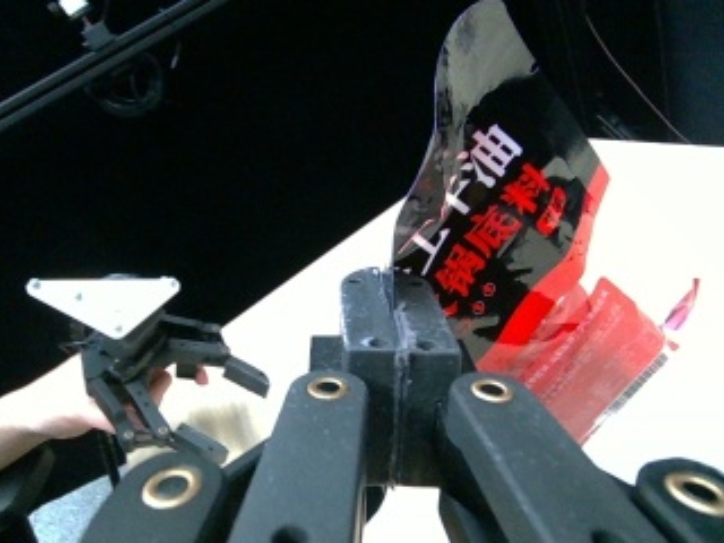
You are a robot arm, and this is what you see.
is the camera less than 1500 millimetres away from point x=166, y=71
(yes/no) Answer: Yes.
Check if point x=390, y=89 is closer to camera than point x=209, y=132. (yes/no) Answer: No.
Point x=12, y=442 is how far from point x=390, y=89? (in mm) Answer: 1086 millimetres.
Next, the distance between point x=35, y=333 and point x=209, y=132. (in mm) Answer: 593 millimetres.
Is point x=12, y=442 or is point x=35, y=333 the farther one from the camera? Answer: Point x=35, y=333.
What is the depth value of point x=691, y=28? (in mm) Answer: 1126 millimetres.
